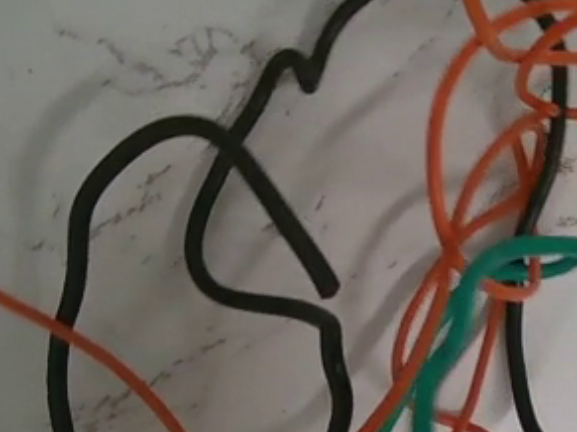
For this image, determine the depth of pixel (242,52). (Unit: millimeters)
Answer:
128
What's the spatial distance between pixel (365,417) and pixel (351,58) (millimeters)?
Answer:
58
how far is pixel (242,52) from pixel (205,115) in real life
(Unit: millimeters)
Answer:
12
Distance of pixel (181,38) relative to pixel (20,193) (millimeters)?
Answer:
34
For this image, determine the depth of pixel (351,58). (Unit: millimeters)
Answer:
129
